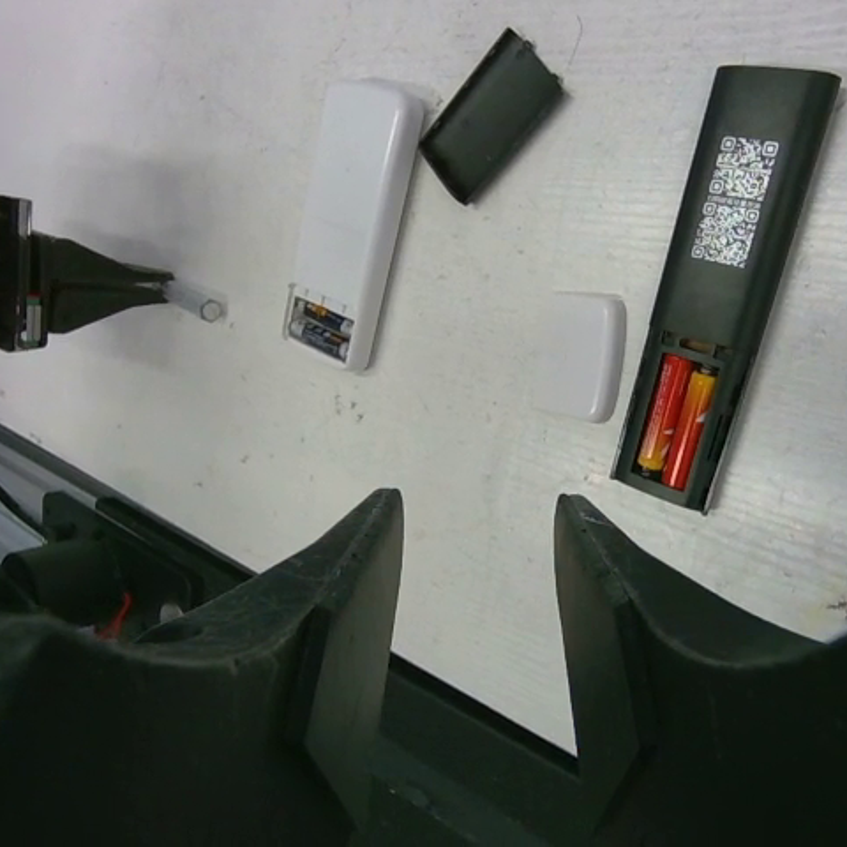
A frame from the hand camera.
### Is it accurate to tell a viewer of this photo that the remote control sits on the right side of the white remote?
Yes

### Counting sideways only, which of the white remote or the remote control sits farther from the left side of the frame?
The remote control

